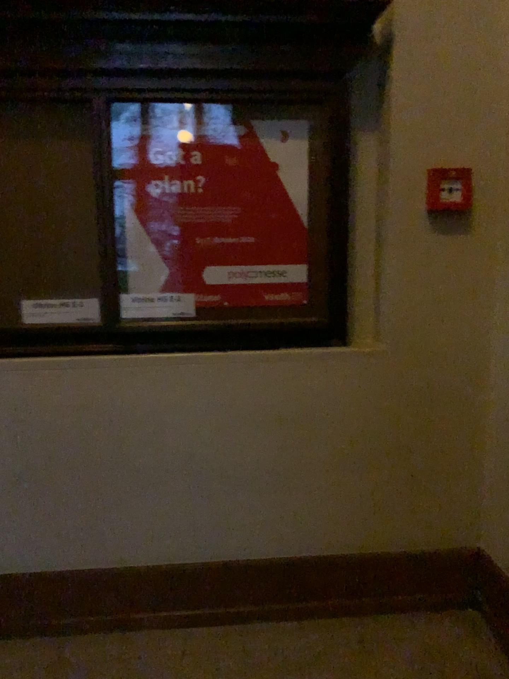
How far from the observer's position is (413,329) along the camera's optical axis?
6.30 feet

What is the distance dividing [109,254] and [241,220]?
468 mm

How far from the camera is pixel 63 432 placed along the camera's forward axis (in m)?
1.88

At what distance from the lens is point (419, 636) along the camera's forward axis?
189 centimetres

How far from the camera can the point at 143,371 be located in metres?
1.88

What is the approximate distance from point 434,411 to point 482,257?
21.8 inches

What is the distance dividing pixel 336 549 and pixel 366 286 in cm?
95

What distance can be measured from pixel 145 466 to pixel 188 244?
2.55ft

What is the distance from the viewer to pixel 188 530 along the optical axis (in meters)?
1.97

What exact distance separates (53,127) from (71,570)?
4.96ft

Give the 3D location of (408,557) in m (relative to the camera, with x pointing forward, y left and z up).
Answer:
(2.04, -0.56, -0.82)

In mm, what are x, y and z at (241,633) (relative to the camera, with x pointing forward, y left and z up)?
(1923, 42, -1034)

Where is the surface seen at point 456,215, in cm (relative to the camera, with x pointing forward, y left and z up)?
(186, -67, 39)

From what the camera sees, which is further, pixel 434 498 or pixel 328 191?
pixel 434 498

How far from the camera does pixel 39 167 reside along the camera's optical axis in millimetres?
1867

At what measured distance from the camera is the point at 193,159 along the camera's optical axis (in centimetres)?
190

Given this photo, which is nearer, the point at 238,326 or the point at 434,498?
the point at 238,326

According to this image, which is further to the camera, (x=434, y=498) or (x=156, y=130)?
(x=434, y=498)

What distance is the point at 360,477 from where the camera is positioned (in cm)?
199

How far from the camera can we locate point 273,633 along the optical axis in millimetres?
1920

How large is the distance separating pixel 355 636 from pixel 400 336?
1.03 m
